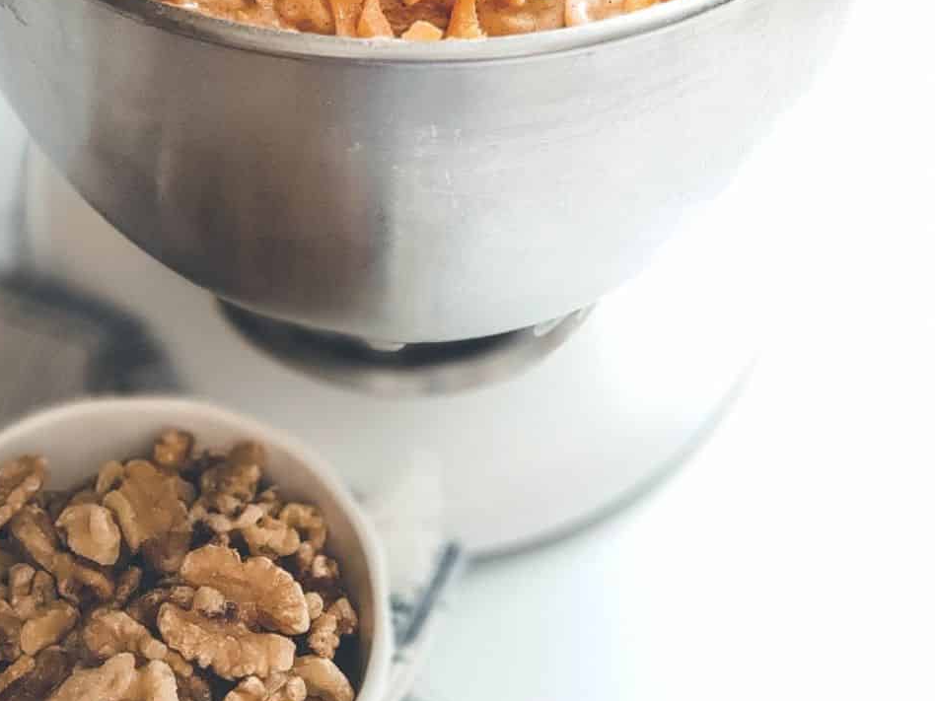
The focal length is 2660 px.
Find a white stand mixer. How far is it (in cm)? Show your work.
Pixel: (453, 396)
Edges: (30, 263), (718, 409)
Span in pixels = √((718 - 30)² + (409 - 263)²) = 703 px
Physical span ≈ 20.2 cm
Distance = focal length × physical span / span in pixels = 2660 × 20.2 / 703 = 76.4 cm
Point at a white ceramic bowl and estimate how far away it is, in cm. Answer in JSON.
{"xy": [72, 464], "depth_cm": 71.7}
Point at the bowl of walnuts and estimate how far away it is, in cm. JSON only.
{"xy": [124, 649], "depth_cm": 66.5}
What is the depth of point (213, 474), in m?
0.700
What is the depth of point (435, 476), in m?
0.749
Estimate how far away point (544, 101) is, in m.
0.605
